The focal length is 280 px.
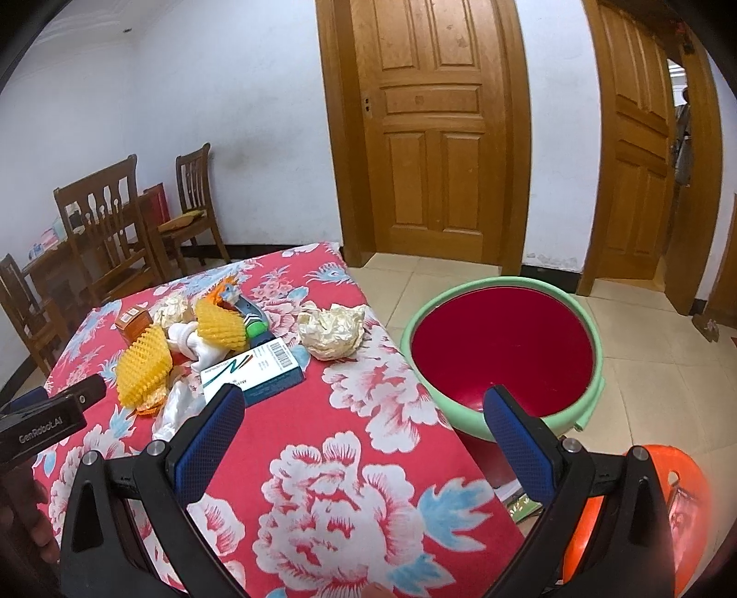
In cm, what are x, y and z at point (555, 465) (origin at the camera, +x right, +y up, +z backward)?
(5.1, -4.4, -5.5)

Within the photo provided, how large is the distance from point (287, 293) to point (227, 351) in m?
0.14

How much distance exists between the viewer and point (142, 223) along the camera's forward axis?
0.94 metres

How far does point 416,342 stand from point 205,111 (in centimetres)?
207.9

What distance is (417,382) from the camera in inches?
9.08

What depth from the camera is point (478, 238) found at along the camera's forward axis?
1.49 meters

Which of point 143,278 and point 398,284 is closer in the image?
point 143,278

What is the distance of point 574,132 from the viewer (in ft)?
2.69

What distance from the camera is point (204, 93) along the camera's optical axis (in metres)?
1.29

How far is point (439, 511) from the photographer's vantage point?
0.14 metres

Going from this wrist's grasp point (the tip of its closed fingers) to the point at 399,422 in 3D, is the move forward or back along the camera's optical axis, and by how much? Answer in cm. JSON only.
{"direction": "forward", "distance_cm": 6.9}

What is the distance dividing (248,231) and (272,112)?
848 mm

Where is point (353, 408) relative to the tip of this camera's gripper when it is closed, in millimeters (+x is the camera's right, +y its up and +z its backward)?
(-12, -46, -84)

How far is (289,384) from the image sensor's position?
0.23m

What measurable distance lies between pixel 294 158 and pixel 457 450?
1.62 m

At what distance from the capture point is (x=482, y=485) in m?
0.15

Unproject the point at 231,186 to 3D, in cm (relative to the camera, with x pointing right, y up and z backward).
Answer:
(-91.9, 80.8, -165.6)

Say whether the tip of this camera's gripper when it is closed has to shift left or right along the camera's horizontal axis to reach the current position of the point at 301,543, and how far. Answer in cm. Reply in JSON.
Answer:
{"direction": "left", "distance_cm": 4.1}

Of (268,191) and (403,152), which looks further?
(268,191)

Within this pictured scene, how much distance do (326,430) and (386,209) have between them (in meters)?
1.57

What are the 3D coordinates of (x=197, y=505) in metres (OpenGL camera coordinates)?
(-0.121, -0.144, -0.138)

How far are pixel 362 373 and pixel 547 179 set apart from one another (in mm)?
1282

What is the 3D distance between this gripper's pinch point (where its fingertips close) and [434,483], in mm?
94

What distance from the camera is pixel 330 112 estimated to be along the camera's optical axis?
118.3 cm

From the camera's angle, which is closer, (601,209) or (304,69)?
(601,209)

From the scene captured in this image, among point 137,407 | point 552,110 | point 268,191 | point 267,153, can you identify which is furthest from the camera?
point 268,191

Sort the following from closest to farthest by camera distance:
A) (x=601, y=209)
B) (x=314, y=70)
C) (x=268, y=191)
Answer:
(x=601, y=209)
(x=314, y=70)
(x=268, y=191)
